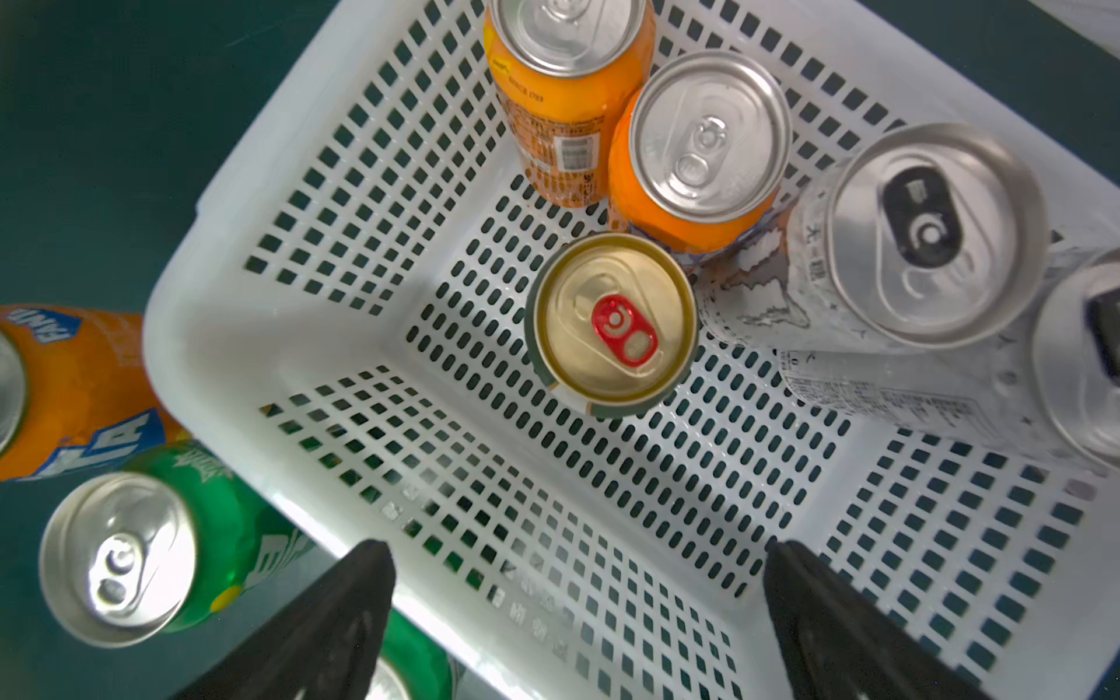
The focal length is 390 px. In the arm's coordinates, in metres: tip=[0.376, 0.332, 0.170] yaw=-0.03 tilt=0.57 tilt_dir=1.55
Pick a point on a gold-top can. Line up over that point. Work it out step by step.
Gold-top can: pixel (612, 302)
Where the gripper would land: (574, 456)
Error right in the picture ≈ 0.013 m
Error up in the picture ≈ 0.067 m
Picture right, in the arm's axes = (cos(yaw), sin(yaw)) = (cos(-0.03), sin(-0.03)) = (1.000, -0.030)
Picture up, in the arm's axes = (-sin(yaw), cos(yaw)) = (0.030, 1.000)
Move = error right × picture right + error up × picture up = 0.013 × (1.000, -0.030) + 0.067 × (0.030, 1.000) = (0.015, 0.067) m
New position = tip + move = (0.376, 0.332) + (0.015, 0.067) = (0.391, 0.399) m
Distance to move = √(0.015² + 0.067²) = 0.069 m
Lined up before moving (within 0.02 m)? 0.069 ≥ 0.02, so no
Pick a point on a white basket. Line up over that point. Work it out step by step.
White basket: pixel (577, 538)
Where the gripper would land: (574, 456)
Error right in the picture ≈ 0.002 m
Error up in the picture ≈ -0.035 m
Picture right, in the arm's axes = (cos(yaw), sin(yaw)) = (cos(-0.03), sin(-0.03)) = (1.000, -0.030)
Picture up, in the arm's axes = (-sin(yaw), cos(yaw)) = (0.030, 1.000)
Move = error right × picture right + error up × picture up = 0.002 × (1.000, -0.030) + (-0.035) × (0.030, 1.000) = (0.001, -0.035) m
New position = tip + move = (0.376, 0.332) + (0.001, -0.035) = (0.377, 0.297) m
Distance to move = √(0.001² + (-0.035)²) = 0.035 m
Lined up before moving (within 0.02 m)? 0.035 ≥ 0.02, so no
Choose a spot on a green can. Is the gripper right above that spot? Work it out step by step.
Green can: pixel (165, 538)
Where the gripper would land: (574, 456)
Error right in the picture ≈ -0.143 m
Error up in the picture ≈ -0.009 m
Picture right, in the arm's axes = (cos(yaw), sin(yaw)) = (cos(-0.03), sin(-0.03)) = (1.000, -0.030)
Picture up, in the arm's axes = (-sin(yaw), cos(yaw)) = (0.030, 1.000)
Move = error right × picture right + error up × picture up = -0.143 × (1.000, -0.030) + (-0.009) × (0.030, 1.000) = (-0.143, -0.005) m
New position = tip + move = (0.376, 0.332) + (-0.143, -0.005) = (0.233, 0.327) m
Distance to move = √((-0.143)² + (-0.005)²) = 0.143 m
Lined up (within 0.02 m)? 0.143 ≥ 0.02, so no
